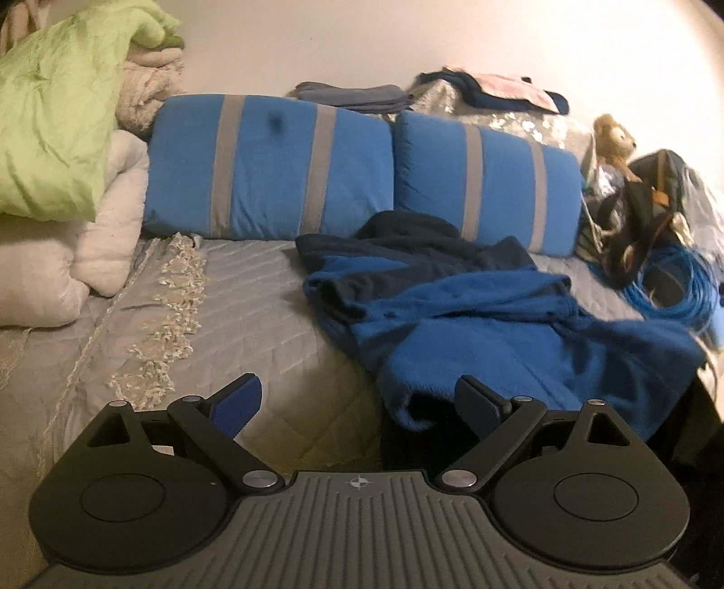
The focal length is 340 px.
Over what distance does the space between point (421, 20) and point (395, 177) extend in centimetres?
63.8

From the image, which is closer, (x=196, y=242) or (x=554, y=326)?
(x=554, y=326)

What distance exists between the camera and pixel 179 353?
354 millimetres

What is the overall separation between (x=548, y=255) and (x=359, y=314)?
70.5cm

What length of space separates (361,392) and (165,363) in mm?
227

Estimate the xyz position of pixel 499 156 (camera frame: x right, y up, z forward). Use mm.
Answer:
(358, 365, 743)

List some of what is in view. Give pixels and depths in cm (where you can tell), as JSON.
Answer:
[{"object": "grey quilted bedspread", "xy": [254, 295], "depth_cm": 51.6}, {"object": "rumpled blue fleece garment", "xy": [475, 317], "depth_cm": 49.4}, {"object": "light green quilt", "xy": [59, 118]}]

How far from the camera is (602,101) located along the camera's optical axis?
0.926m

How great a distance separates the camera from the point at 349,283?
1.494 ft

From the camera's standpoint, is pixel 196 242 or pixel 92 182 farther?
pixel 196 242

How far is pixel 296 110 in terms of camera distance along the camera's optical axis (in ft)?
2.083

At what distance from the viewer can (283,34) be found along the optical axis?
77.5cm

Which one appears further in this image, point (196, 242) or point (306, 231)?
point (306, 231)

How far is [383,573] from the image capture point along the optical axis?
0.037m

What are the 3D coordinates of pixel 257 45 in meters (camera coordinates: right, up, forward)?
(-0.323, 0.799, 0.780)

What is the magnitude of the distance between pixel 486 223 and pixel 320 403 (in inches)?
25.49

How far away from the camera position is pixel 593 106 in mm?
939

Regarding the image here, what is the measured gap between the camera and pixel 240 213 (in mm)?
641
